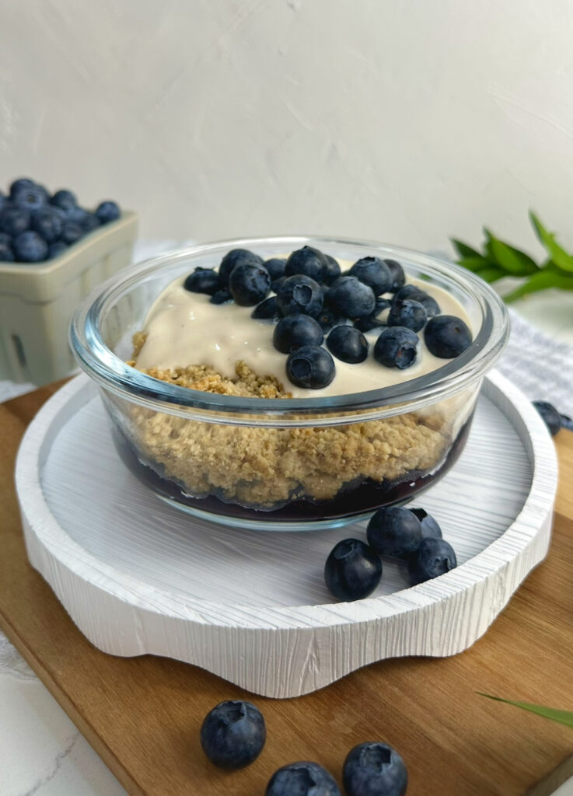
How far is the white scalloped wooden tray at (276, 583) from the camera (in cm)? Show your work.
Edges: (23, 539), (552, 535)
Actual size: about 16.9 cm
Size in the image = sqrt((552 - 23)^2 + (539 - 535)^2) = 529 px
Focal length: about 960 px
Distance from the camera = focal length * actual size / size in the image = 960 * 16.9 / 529 = 30.7 cm
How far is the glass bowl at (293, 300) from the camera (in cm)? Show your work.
Edges: (69, 333), (508, 333)
Actual size: about 13.7 cm
Size in the image = 508 - 69 = 439 px
Distance from the camera = focal length * actual size / size in the image = 960 * 13.7 / 439 = 30.0 cm
